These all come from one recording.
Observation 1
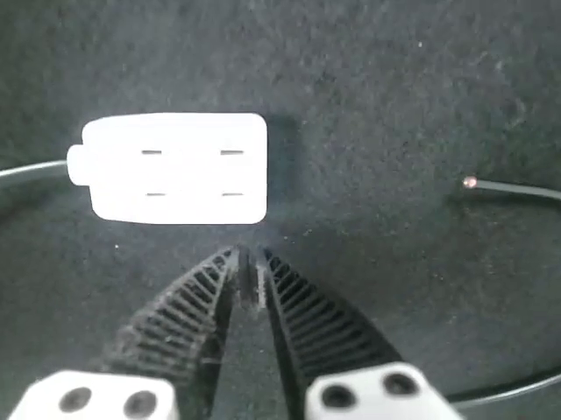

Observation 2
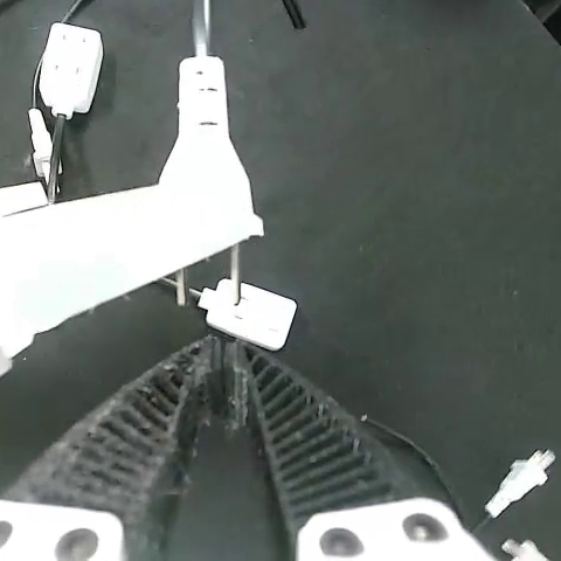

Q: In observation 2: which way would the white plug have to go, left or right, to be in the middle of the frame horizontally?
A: Right
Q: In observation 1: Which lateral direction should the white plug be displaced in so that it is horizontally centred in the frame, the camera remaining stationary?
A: Right
